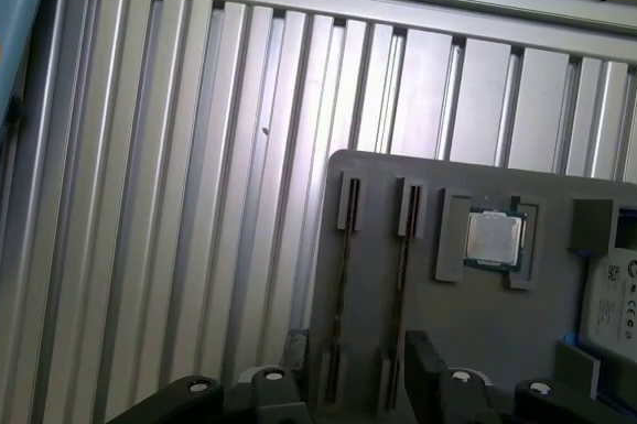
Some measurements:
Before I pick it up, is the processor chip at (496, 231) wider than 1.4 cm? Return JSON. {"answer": true}
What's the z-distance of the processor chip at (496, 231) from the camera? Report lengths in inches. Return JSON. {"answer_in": 10.6}
